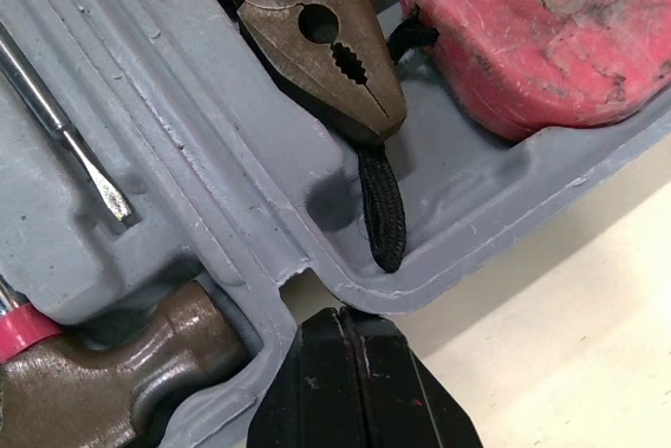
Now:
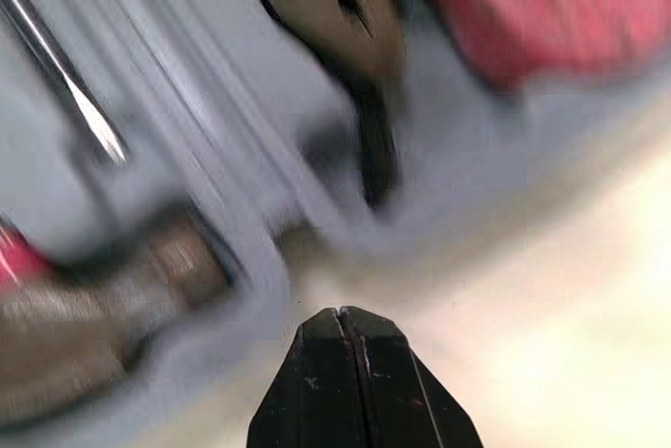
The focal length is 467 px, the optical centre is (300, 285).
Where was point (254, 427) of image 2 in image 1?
on the gripper
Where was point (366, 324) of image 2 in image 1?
on the gripper
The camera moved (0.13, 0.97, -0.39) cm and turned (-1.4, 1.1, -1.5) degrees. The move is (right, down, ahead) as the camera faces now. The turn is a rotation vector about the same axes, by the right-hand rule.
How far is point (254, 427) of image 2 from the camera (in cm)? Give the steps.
In image 1: it moves with the camera, so can't triangulate
Depth ≈ 6.3 cm
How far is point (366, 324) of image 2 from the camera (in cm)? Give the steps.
In image 1: it moves with the camera, so can't triangulate
Depth ≈ 8.3 cm
